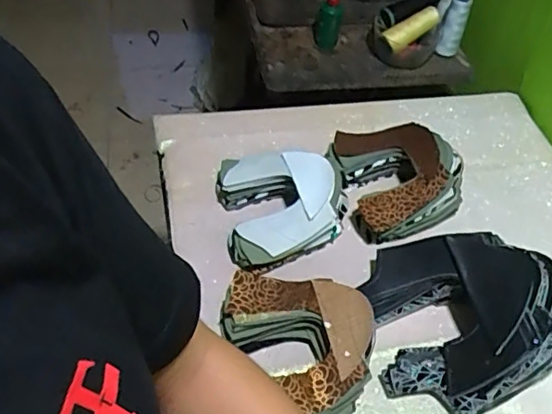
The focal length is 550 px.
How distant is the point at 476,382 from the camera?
1.849ft

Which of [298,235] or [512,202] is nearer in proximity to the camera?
[298,235]

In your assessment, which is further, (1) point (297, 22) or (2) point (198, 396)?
(1) point (297, 22)

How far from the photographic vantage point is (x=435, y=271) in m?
0.635

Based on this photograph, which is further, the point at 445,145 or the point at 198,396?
the point at 445,145

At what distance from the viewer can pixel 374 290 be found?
0.655m

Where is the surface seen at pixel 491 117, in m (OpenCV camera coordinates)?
(0.345, -0.143, 0.886)

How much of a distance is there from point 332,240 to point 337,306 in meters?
0.138

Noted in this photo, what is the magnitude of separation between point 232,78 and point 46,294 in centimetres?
201.4

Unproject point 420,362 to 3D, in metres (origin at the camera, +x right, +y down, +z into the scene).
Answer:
(0.155, 0.167, 0.596)

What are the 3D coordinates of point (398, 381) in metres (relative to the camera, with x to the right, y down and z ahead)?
(0.128, 0.183, 0.580)

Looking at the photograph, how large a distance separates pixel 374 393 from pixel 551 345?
18.5 centimetres

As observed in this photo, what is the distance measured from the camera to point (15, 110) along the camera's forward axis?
0.205 metres

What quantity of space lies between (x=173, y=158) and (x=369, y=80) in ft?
1.261

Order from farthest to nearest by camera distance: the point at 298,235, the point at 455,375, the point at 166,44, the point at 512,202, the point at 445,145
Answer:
the point at 166,44 > the point at 512,202 > the point at 445,145 > the point at 298,235 > the point at 455,375

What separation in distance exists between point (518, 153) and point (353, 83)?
0.293m

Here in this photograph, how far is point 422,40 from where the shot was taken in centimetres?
98.5

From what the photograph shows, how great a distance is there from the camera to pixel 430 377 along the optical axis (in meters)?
0.584

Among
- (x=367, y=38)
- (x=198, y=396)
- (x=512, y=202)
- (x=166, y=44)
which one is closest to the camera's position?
(x=198, y=396)

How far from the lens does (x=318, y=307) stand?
59.7 centimetres

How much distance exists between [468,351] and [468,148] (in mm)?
382

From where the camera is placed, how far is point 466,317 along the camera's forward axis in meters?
0.665

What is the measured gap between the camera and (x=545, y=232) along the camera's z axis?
776 mm
